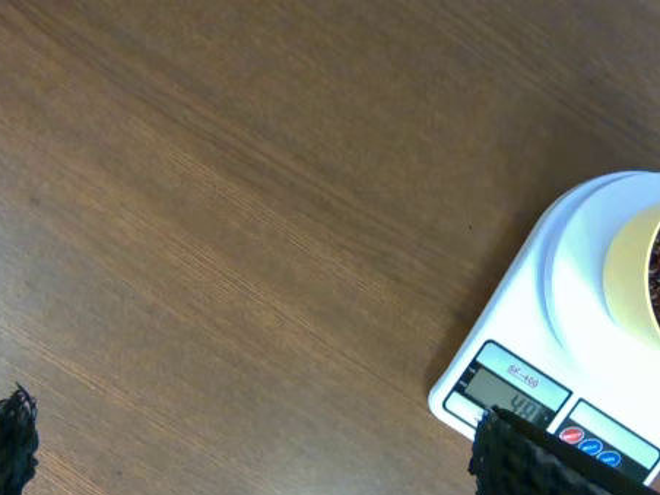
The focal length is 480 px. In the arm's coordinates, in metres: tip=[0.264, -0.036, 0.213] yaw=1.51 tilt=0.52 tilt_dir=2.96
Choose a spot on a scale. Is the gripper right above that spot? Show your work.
Scale: at (549, 364)
Where the gripper would land: (240, 334)
Offset right in the picture ≈ 0.201 m
Offset up in the picture ≈ -0.018 m
Picture right, in the arm's axes = (cos(yaw), sin(yaw)) = (cos(1.51), sin(1.51)) = (0.061, 0.998)
Picture up, in the arm's axes = (-sin(yaw), cos(yaw)) = (-0.998, 0.061)
Move = offset right · picture right + offset up · picture up = 0.201 · (0.061, 0.998) + (-0.018) · (-0.998, 0.061) = (0.030, 0.200) m
New position = tip + move = (0.264, -0.036) + (0.030, 0.200) = (0.294, 0.164) m
Distance to move = √(0.030² + 0.200²) = 0.202 m
Lined up (within 0.02 m)? 0.202 ≥ 0.02, so no
